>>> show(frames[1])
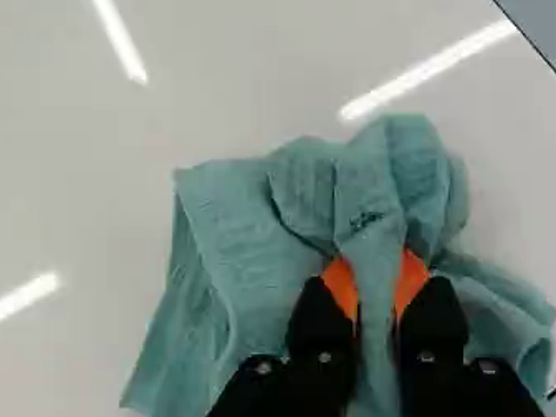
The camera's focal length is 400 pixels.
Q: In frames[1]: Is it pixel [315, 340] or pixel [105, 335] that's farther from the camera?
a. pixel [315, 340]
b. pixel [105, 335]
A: b
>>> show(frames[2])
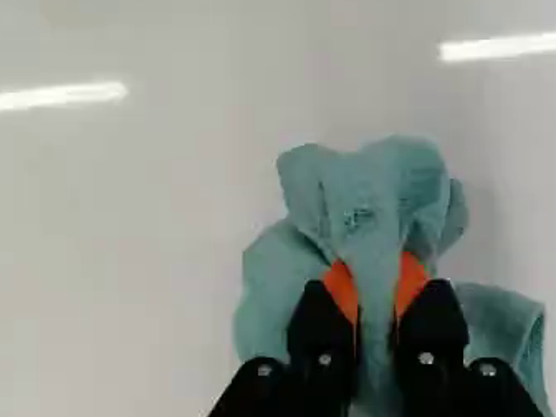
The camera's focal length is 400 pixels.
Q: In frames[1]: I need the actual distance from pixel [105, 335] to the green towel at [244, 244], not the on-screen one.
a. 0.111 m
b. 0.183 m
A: a
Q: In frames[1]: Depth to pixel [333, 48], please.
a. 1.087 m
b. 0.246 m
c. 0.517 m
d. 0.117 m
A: b
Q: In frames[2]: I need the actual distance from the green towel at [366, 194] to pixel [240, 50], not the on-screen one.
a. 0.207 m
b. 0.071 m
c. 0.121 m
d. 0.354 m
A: a
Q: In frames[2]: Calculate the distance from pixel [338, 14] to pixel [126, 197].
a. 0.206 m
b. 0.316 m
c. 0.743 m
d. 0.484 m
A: a
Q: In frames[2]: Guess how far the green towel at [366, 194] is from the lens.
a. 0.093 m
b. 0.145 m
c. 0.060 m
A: b
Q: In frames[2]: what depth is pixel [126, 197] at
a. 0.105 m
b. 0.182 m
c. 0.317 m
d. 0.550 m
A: c
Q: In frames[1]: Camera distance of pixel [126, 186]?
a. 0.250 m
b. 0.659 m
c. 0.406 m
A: a
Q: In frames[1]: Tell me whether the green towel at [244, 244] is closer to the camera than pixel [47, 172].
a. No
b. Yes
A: b
